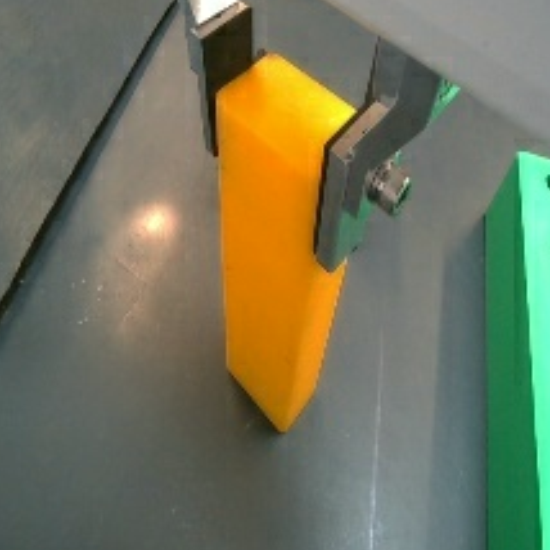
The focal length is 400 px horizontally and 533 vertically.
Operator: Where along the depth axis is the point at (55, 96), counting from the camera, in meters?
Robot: Depth: 0.306 meters.
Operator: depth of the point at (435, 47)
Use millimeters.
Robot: It's about 68 millimeters away.
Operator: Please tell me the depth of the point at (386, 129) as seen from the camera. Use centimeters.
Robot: Depth: 10.4 centimeters.
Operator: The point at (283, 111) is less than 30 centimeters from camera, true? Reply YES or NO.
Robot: YES.
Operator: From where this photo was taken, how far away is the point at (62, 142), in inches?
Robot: About 12.0 inches from the camera.
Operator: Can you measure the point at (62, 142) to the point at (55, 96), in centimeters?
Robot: Estimated: 2.9 centimeters.
